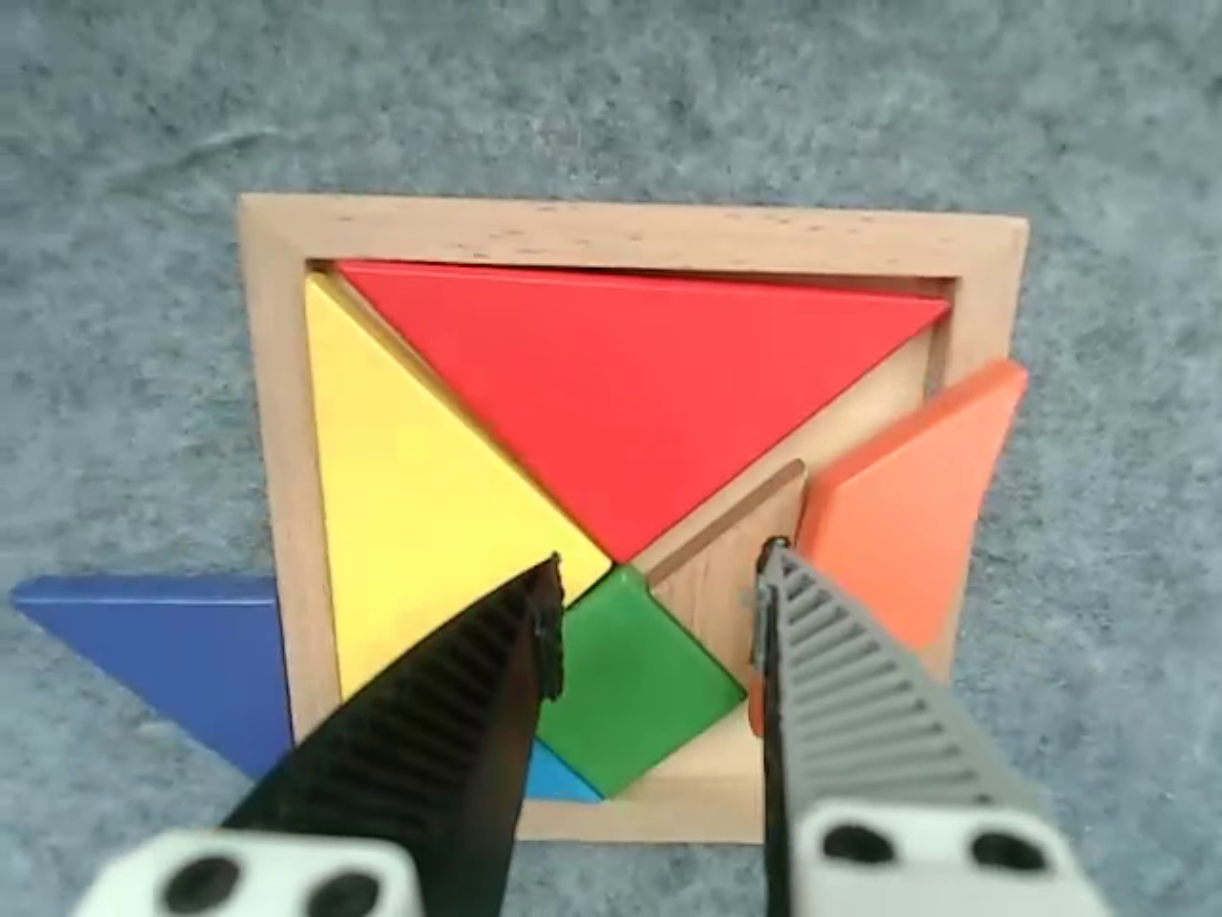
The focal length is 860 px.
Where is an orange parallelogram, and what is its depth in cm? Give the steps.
Pixel: (907, 507)
Endpoints: (829, 466), (980, 509)
Size in the image = √((980 − 829)² + (509 − 466)²) = 157 px
Actual size ≈ 2.6 cm
Depth = focal length × actual size / size in the image = 860 × 2.6 / 157 = 14.2 cm
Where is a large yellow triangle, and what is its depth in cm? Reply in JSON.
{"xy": [413, 495], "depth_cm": 14.3}
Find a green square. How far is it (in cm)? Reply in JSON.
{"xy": [642, 688], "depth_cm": 15.6}
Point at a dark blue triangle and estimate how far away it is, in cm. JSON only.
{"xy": [172, 648], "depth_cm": 15.4}
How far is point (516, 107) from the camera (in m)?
0.134
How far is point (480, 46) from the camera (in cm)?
13.1
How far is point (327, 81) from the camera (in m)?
0.132
